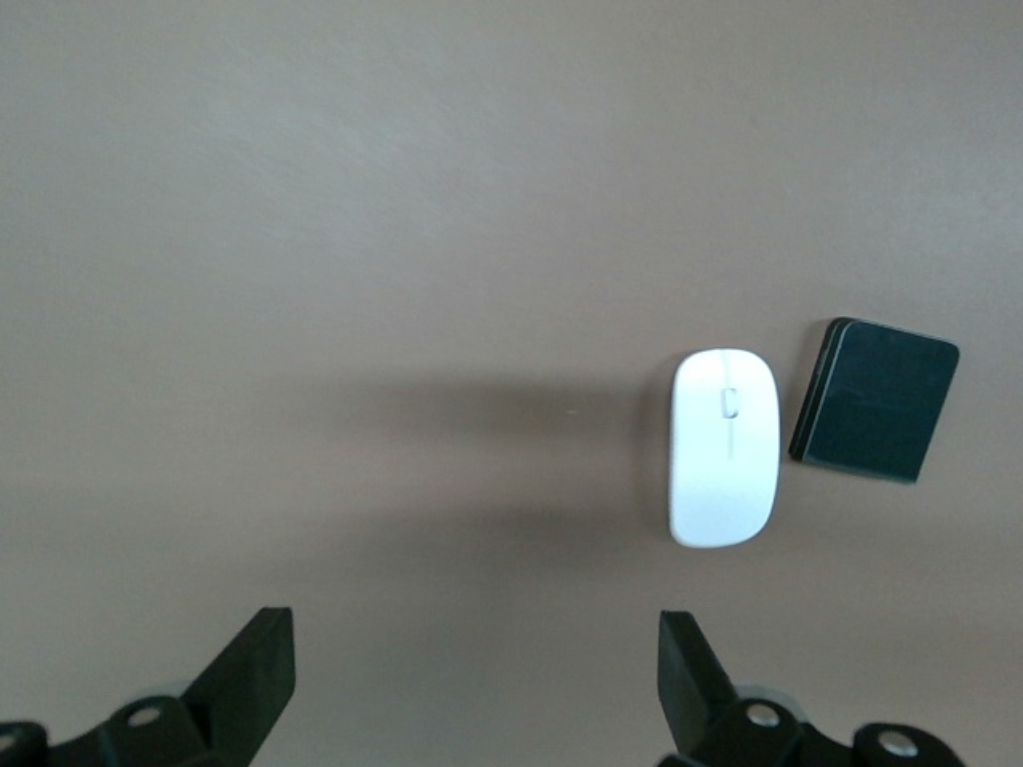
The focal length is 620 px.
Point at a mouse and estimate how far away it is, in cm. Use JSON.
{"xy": [726, 432], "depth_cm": 32.5}
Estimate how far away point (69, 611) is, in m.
0.333
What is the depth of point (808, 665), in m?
0.387
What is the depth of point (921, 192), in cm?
33.1
